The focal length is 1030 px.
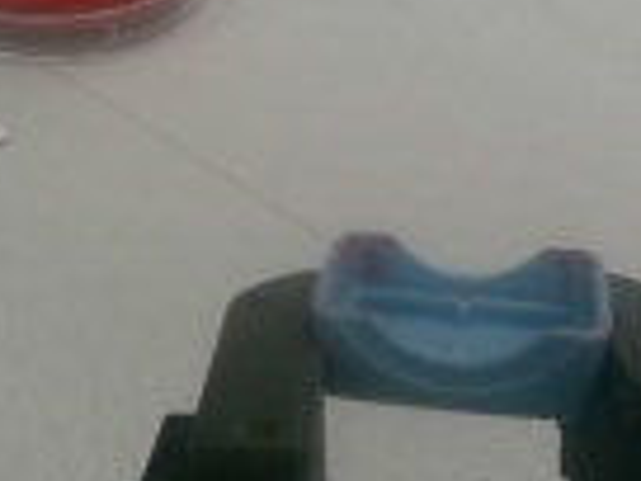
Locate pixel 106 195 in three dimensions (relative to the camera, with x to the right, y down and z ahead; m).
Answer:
(-0.045, -0.009, 0.218)

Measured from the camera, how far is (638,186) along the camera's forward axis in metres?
0.23

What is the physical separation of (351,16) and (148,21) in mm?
54

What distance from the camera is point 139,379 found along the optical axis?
7.12 inches

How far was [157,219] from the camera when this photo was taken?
213mm

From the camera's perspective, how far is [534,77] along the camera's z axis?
10.25 inches

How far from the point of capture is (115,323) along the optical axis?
0.19m

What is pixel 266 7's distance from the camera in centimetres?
27.8

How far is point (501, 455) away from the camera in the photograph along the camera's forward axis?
173 millimetres

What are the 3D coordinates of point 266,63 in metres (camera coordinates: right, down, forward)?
(-0.013, -0.043, 0.258)

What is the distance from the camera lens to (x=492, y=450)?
0.569 feet

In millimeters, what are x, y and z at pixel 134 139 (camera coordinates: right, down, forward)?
(-41, -22, 232)

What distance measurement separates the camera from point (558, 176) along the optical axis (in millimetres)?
232
